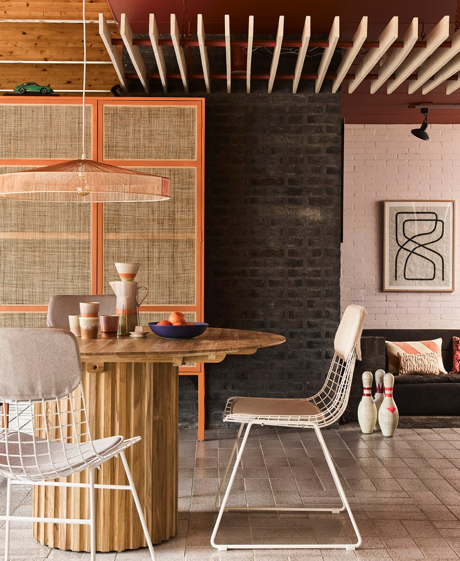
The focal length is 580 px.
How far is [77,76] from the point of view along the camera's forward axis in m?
5.48

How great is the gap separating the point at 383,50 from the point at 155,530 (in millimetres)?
3120

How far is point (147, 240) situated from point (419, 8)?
2473 millimetres

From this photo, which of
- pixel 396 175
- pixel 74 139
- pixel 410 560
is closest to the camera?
pixel 410 560

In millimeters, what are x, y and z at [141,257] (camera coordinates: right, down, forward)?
(-649, -170, 4270)

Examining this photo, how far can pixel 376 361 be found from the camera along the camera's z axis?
484 centimetres

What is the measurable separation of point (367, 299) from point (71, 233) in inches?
143

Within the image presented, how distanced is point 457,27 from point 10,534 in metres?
3.78

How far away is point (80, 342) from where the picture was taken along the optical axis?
251 centimetres

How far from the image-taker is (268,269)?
468 cm

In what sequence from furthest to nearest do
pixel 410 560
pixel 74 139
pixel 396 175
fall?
pixel 396 175
pixel 74 139
pixel 410 560

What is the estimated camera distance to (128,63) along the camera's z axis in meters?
4.67

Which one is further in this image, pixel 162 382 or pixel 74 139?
pixel 74 139

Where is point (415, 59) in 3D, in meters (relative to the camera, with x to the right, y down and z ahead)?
(1.27, -1.51, 4.00)

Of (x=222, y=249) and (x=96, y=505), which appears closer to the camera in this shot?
(x=96, y=505)

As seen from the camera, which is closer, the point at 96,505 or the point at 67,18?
the point at 96,505

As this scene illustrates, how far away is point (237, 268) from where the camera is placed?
4.68m

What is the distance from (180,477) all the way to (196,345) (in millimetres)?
1415

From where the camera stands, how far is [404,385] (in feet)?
17.1

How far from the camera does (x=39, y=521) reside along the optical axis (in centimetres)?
208

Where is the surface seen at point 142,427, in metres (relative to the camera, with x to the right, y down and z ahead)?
(-0.37, 0.62, 2.47)

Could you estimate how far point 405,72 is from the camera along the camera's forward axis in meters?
4.25

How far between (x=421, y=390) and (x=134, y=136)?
10.7 ft
